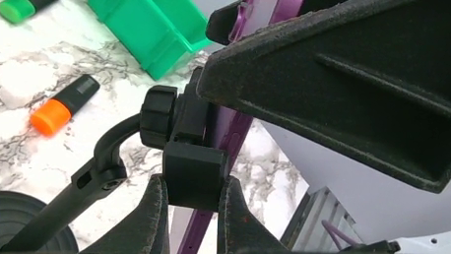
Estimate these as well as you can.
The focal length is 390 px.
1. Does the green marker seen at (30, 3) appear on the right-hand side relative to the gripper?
No.
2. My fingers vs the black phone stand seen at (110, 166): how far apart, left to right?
4.5 cm left.
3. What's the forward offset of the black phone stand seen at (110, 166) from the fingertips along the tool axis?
2.8 cm.
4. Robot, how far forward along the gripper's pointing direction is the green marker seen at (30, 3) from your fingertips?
31.1 cm.
